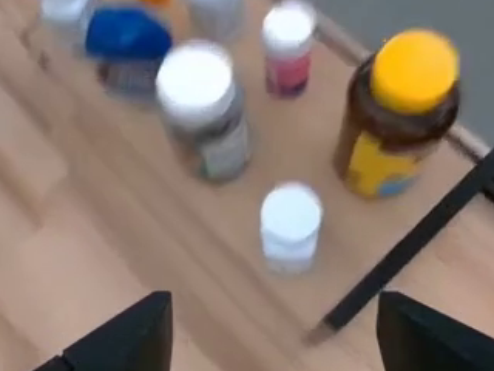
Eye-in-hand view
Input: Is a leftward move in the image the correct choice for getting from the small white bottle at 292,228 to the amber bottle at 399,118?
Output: no
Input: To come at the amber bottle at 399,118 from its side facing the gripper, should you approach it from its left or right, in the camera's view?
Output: left
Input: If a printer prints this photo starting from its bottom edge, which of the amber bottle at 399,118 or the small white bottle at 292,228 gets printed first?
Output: the small white bottle
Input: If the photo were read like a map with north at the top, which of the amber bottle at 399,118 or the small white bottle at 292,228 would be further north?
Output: the amber bottle
